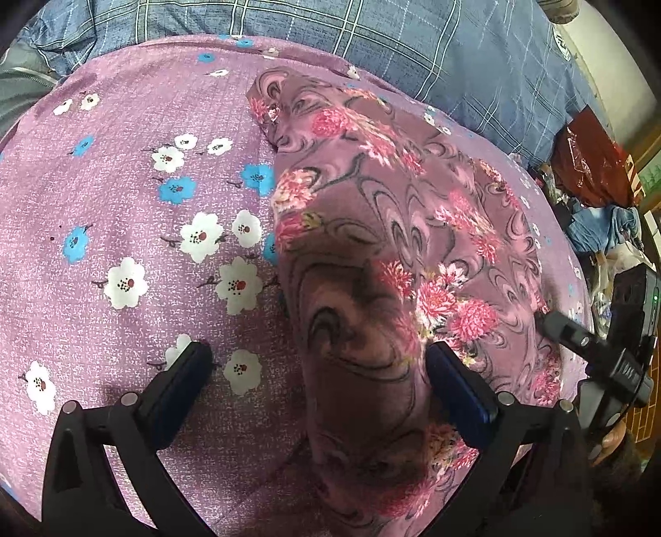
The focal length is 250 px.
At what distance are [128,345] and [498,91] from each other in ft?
1.897

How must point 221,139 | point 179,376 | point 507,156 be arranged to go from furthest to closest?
1. point 507,156
2. point 221,139
3. point 179,376

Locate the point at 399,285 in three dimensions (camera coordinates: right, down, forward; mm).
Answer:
(27, 4, 88)

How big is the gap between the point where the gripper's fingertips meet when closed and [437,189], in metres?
0.115

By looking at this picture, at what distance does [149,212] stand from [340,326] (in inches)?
4.59

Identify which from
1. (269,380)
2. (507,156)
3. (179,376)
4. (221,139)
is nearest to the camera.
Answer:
(179,376)

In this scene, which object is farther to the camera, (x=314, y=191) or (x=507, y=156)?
(x=507, y=156)

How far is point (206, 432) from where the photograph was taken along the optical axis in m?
0.085

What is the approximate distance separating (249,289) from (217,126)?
130 millimetres

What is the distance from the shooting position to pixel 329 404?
79mm

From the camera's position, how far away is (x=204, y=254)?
0.116 m

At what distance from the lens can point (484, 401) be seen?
6.2 centimetres

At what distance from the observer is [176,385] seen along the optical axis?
0.230 feet

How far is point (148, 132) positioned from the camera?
0.132 meters

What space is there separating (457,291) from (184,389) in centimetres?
13.1

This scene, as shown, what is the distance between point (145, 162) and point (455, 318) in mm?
203

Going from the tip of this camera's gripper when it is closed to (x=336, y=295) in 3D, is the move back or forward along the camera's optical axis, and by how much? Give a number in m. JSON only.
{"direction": "back", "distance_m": 0.047}

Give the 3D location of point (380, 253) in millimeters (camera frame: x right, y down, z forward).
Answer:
(20, -8, 88)

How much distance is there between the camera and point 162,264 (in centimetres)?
10.6

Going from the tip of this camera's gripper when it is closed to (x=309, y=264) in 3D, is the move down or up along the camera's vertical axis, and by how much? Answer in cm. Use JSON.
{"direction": "up", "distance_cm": 3.8}

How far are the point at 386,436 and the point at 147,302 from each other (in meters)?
0.116

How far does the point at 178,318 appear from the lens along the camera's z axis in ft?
0.330

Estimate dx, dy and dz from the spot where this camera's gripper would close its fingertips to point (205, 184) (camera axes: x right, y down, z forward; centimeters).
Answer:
(-6.9, -8.8, 0.1)

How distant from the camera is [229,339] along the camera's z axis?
4.17 inches

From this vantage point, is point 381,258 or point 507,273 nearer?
point 381,258

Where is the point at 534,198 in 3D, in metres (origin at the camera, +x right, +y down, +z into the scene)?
(0.438, -0.159, 0.376)
